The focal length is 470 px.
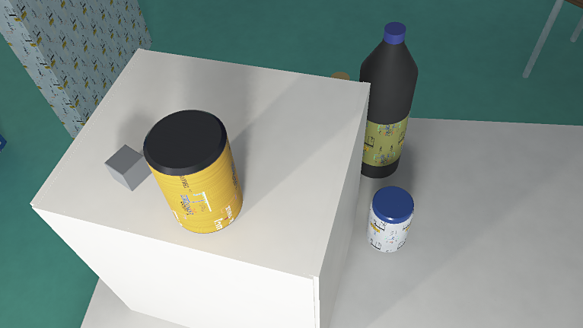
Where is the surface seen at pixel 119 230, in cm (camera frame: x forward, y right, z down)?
(48.0, -17.9, 6.9)

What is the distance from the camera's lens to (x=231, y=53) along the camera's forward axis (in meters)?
2.503

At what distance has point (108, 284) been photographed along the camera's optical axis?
0.674m

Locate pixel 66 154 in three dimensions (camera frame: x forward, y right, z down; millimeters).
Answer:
(543, -265, -12)

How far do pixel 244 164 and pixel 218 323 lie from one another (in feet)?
0.917

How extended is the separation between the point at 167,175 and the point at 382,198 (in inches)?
16.88

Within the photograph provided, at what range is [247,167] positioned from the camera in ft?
1.697

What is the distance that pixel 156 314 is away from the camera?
0.740 metres

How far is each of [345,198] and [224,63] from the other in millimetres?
242

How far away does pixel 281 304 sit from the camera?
1.708 ft

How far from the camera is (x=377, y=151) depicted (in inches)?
32.61

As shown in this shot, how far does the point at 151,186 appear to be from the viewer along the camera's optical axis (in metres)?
0.509

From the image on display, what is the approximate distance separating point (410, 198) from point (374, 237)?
95 mm

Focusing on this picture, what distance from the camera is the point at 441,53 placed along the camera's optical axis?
2.406 metres

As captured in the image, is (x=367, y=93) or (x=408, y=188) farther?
(x=408, y=188)

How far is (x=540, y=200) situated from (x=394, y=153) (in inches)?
10.69

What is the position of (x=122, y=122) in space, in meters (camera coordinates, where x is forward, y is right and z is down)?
(0.568, -0.208, -0.051)

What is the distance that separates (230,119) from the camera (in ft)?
1.843

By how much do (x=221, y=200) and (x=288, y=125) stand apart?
0.504 feet
